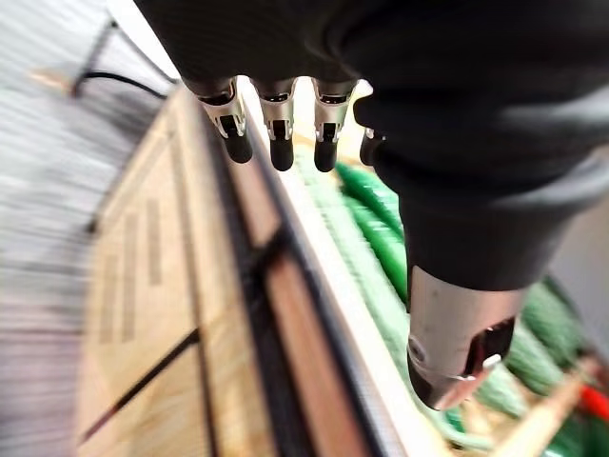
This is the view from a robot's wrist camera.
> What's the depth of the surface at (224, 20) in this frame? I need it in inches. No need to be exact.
3 inches from the camera.
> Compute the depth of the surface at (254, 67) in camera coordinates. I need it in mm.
80 millimetres.
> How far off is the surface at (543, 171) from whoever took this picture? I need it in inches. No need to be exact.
The depth is 2 inches.
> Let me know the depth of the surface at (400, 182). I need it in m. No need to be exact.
The depth is 0.06 metres.
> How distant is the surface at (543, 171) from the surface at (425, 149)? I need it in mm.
20 millimetres
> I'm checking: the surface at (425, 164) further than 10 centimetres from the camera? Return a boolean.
False
